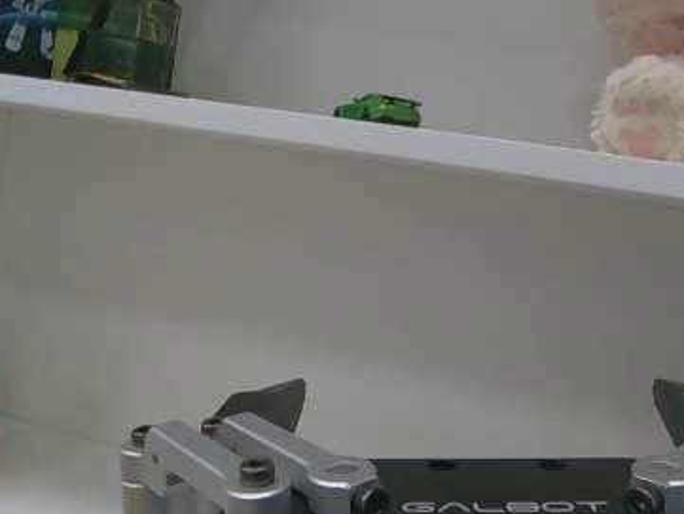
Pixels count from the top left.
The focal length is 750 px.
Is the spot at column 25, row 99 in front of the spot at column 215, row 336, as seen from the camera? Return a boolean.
True

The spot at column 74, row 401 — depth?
82.2 cm

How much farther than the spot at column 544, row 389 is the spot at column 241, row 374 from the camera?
11.0 cm

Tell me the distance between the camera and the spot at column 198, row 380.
76.5 cm

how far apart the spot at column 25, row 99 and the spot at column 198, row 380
33.8 cm

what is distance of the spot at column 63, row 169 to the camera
81.2 cm

